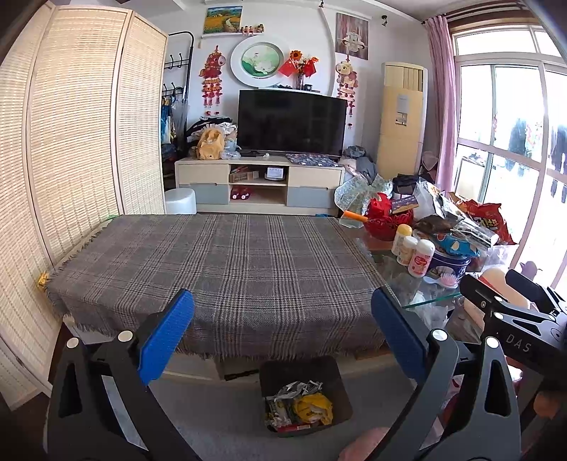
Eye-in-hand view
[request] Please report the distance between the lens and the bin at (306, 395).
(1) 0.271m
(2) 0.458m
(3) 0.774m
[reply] 2
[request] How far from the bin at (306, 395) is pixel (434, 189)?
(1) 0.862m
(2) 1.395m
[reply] 1
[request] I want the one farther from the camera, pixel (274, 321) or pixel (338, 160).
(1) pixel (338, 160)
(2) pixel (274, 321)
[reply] 1
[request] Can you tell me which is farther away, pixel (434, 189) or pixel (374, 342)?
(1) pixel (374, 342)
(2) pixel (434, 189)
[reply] 2
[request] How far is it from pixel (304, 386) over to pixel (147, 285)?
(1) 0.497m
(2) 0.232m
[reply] 1
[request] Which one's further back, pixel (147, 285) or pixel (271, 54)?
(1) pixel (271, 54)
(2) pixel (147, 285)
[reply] 1
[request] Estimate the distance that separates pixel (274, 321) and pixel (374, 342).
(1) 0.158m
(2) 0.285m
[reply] 2
